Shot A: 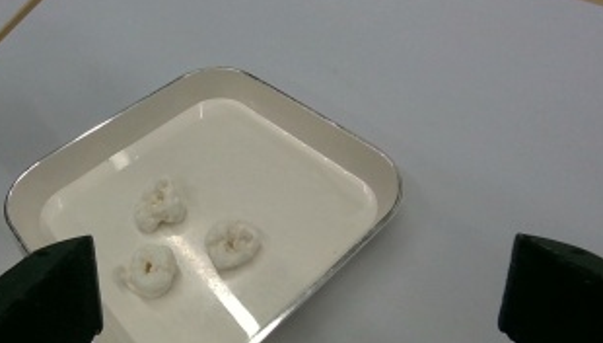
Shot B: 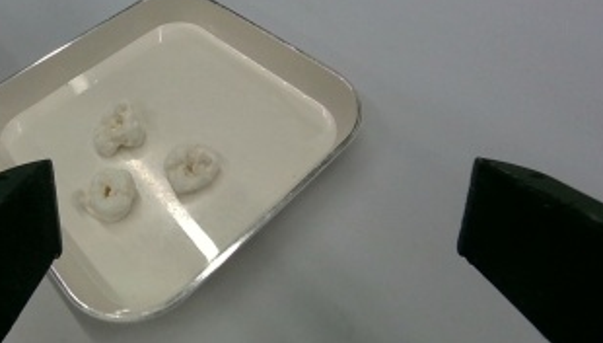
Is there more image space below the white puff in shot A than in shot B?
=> no
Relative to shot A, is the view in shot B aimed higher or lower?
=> lower
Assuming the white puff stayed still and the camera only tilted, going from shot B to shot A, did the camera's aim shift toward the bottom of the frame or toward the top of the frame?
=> toward the top of the frame
